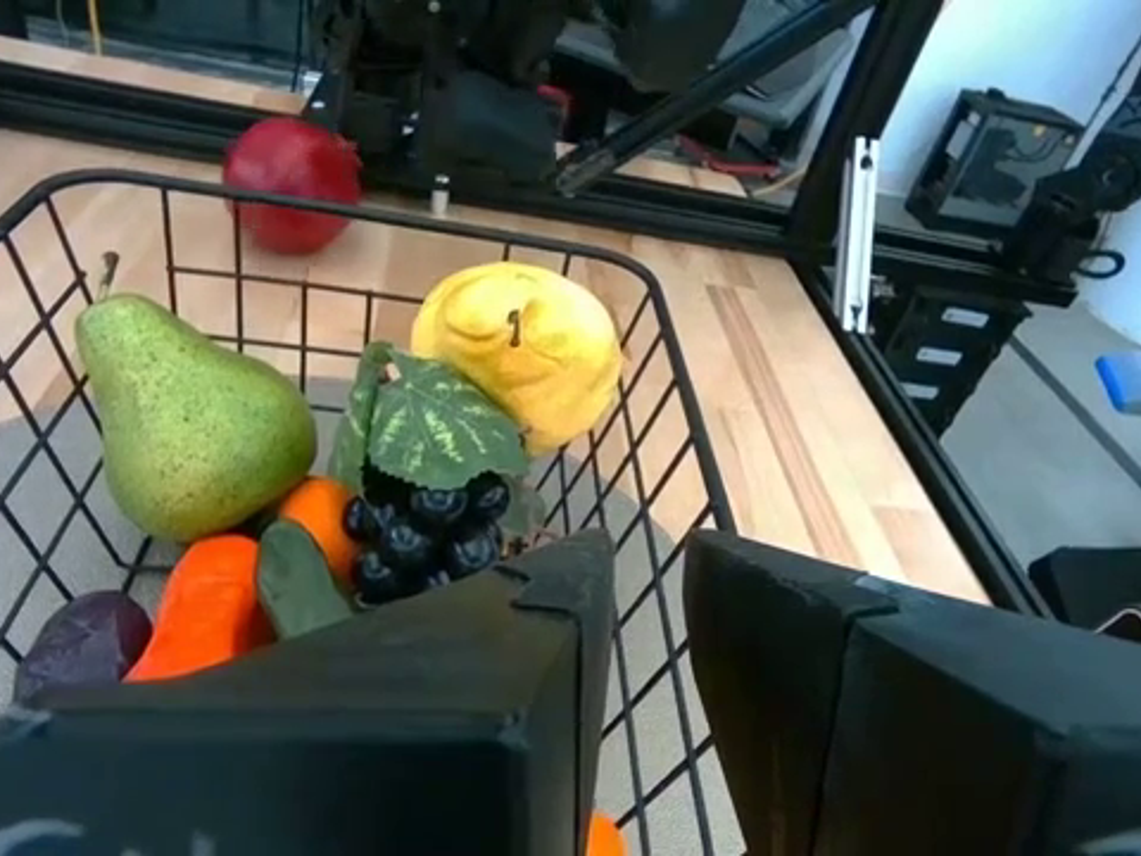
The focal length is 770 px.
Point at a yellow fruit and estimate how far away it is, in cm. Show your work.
Position in the image: (514, 324)
Edges: (447, 276), (605, 409)
Size in the image = √((605 - 447)² + (409 - 276)²) = 207 px
Real size ≈ 7.4 cm
Depth = focal length × real size / size in the image = 770 × 7.4 / 207 = 27.5 cm
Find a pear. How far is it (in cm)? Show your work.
Position in the image: (207, 429)
Edges: (103, 428), (296, 385)
Size in the image = √((296 - 103)² + (428 - 385)²) = 198 px
Real size ≈ 6.3 cm
Depth = focal length × real size / size in the image = 770 × 6.3 / 198 = 24.5 cm
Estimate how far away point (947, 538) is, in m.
0.428
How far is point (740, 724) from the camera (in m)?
0.081
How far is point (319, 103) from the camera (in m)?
0.603
